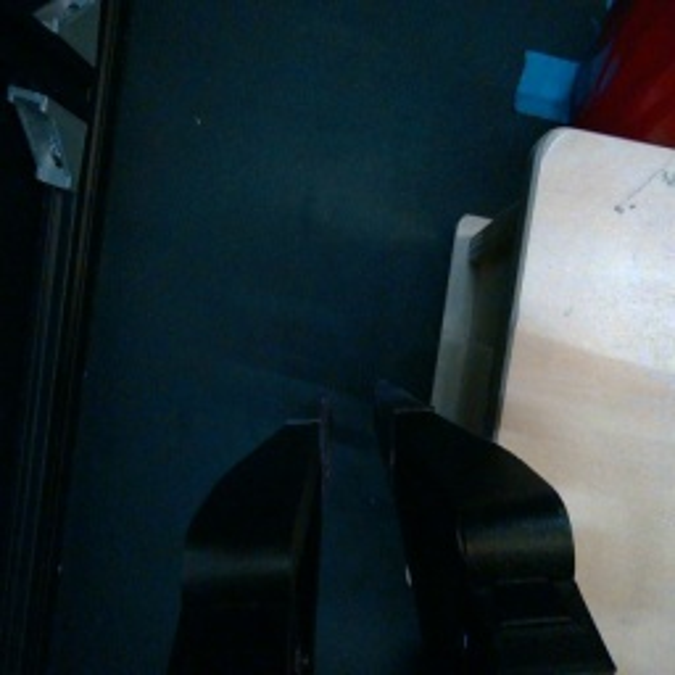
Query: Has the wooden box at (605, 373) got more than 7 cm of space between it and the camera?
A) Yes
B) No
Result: A
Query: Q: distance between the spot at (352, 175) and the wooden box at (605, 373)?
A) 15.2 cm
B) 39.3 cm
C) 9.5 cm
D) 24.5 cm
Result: A
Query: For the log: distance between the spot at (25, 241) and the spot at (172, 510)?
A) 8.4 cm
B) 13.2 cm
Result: B
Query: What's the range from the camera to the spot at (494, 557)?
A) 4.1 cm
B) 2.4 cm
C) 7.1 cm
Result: C
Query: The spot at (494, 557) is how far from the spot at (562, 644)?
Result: 1.3 cm
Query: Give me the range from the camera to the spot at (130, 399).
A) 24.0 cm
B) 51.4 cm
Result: A
